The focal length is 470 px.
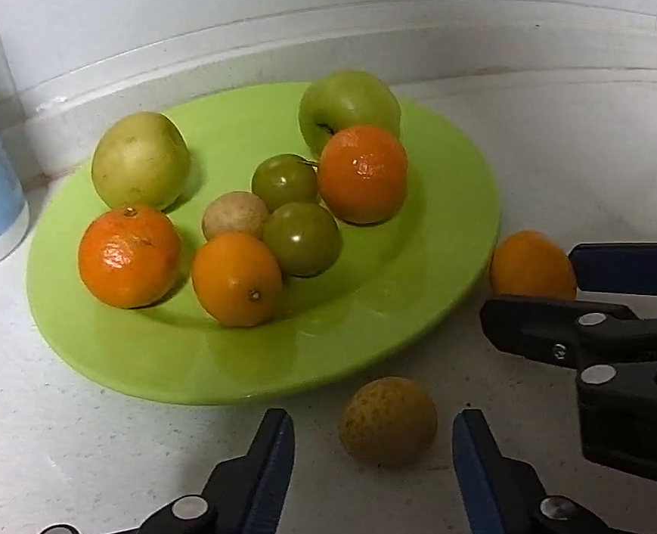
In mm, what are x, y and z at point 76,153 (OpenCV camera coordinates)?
(-170, -78, 274)

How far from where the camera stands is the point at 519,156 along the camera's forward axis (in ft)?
0.82

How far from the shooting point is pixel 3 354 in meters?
0.17

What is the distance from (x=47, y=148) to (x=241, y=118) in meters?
0.14

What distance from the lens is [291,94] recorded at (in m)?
0.28

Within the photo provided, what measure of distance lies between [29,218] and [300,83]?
0.625ft

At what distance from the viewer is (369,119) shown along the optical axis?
0.21 m

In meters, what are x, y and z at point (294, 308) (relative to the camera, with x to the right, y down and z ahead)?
(-0.013, 0.015, 0.169)

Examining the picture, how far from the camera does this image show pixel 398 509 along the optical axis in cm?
12.1

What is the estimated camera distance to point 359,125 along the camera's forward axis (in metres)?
0.19

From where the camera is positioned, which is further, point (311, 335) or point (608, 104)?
point (608, 104)

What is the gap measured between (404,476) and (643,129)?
0.31 meters

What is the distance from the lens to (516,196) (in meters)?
0.22

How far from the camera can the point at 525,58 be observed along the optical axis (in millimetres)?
341

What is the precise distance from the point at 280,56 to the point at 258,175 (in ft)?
0.44

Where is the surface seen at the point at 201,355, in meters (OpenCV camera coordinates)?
(-0.042, 0.029, 0.148)

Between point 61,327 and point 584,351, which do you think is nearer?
point 584,351

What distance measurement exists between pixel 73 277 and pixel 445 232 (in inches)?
6.17

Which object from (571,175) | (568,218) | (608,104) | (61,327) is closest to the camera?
(61,327)

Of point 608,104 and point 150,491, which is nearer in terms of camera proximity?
point 150,491

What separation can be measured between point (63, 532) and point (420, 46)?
0.34 meters

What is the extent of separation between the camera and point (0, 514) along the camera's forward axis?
120 mm

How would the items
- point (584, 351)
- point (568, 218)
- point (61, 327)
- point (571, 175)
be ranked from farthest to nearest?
1. point (571, 175)
2. point (568, 218)
3. point (61, 327)
4. point (584, 351)
